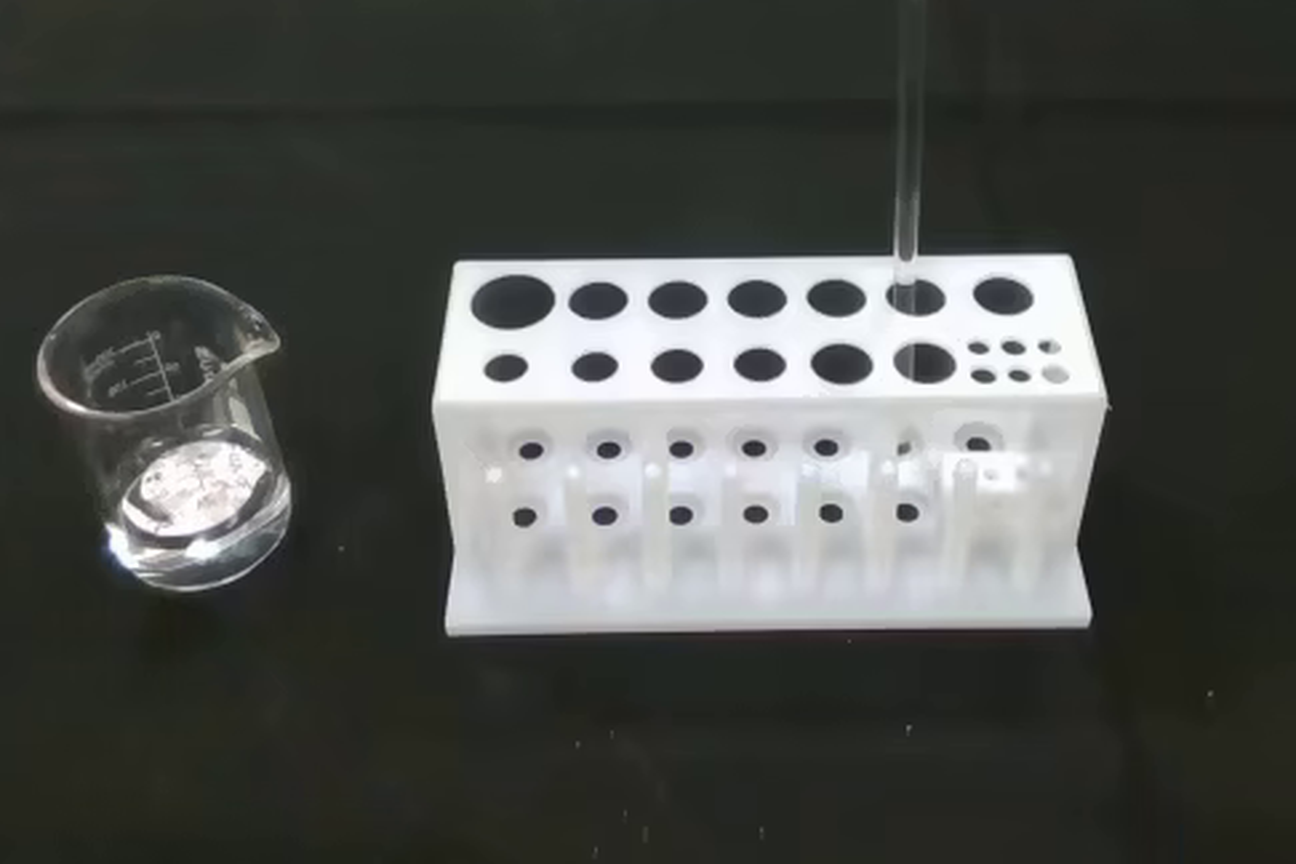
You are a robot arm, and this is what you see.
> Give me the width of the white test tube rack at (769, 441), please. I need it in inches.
About 5.2 inches.
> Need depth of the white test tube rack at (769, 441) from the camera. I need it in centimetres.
57.4 centimetres.
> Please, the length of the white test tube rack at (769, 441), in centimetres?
I'd put the white test tube rack at (769, 441) at 22.9 centimetres.
